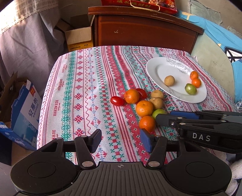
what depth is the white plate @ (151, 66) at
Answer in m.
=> It's about 0.315 meters away.
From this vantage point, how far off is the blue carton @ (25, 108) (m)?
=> I'd estimate 0.329 meters.
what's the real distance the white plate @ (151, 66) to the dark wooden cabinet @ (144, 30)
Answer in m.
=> It's about 0.167 meters.
